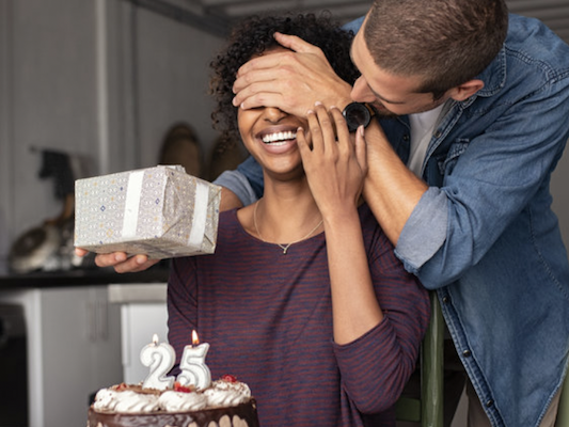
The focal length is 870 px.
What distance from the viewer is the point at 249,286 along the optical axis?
1547mm

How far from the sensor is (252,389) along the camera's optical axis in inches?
57.5

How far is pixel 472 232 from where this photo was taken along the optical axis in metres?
1.37

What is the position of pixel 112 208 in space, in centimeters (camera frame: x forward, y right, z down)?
(119, -24, -1)

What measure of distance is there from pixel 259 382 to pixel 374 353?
24 centimetres

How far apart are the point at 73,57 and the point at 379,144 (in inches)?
182

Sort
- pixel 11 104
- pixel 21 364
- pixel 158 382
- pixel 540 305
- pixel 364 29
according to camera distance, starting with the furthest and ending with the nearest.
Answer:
pixel 11 104 → pixel 21 364 → pixel 540 305 → pixel 364 29 → pixel 158 382

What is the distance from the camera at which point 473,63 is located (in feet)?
4.15

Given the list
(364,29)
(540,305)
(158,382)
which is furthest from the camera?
(540,305)

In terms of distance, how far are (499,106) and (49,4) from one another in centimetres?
453

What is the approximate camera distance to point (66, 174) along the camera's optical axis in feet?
17.7

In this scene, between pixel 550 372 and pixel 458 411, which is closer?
pixel 550 372

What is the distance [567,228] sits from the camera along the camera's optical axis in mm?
8943

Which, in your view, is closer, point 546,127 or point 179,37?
point 546,127

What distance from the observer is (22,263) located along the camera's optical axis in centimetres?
486

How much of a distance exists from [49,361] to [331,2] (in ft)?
13.2

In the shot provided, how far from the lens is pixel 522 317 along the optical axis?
155 centimetres

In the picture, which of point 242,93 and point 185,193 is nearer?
point 185,193

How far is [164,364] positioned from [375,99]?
591 millimetres

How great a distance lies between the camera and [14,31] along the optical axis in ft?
16.7

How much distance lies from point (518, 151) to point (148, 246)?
627mm

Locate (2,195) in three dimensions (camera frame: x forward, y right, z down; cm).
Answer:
(492, -161, -10)

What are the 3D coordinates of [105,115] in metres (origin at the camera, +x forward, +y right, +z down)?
(5.90, -1.22, -0.67)
